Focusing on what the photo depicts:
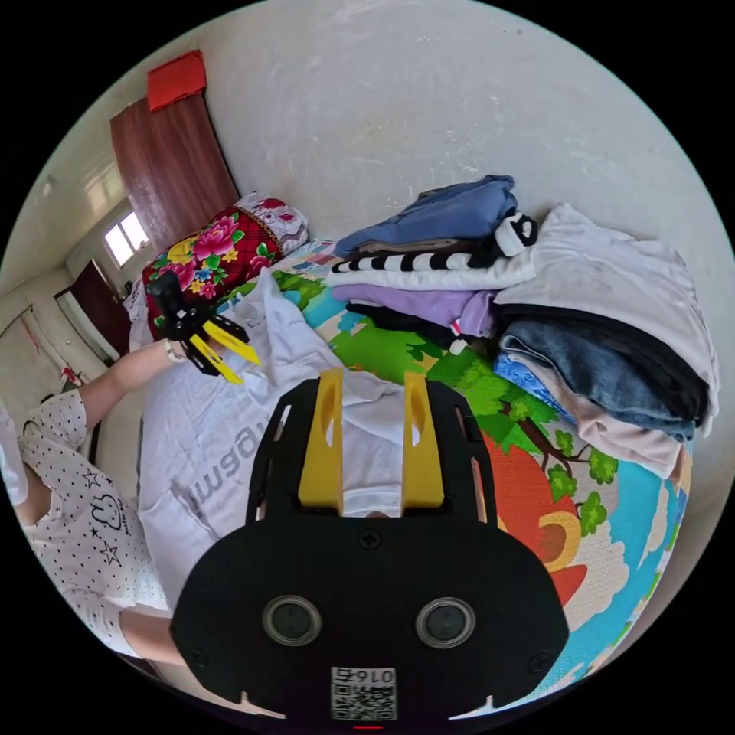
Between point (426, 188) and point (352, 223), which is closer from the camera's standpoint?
point (426, 188)

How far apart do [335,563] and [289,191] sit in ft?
3.530

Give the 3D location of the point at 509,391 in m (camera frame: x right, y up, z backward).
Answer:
(0.173, -0.022, -0.234)

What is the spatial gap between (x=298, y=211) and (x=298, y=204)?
3.4 centimetres

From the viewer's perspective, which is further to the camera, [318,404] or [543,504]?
[543,504]

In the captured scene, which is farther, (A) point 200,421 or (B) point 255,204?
(B) point 255,204

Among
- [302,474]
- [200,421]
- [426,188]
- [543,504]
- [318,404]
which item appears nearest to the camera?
[302,474]

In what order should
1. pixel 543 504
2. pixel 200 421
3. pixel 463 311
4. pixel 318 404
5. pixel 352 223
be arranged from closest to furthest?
pixel 318 404
pixel 543 504
pixel 463 311
pixel 200 421
pixel 352 223

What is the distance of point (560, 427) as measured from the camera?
18.7cm

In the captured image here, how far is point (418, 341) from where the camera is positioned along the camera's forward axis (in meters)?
0.320

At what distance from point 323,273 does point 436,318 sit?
43.8cm

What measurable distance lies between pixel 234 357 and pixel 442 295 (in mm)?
400

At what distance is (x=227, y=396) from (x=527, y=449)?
44.0cm

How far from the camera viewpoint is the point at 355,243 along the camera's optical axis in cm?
34.2

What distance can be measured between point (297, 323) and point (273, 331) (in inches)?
2.31

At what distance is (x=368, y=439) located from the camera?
229 millimetres

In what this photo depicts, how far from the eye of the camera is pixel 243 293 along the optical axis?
2.009 feet

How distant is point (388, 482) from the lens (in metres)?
0.196

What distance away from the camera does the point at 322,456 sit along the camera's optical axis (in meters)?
0.071

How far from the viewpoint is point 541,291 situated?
16.0cm

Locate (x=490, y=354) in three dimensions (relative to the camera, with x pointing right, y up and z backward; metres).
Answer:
(0.170, 0.028, -0.276)

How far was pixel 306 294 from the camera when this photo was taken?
1.635 ft

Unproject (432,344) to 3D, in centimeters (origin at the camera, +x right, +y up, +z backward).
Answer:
(9.3, 4.4, -31.1)
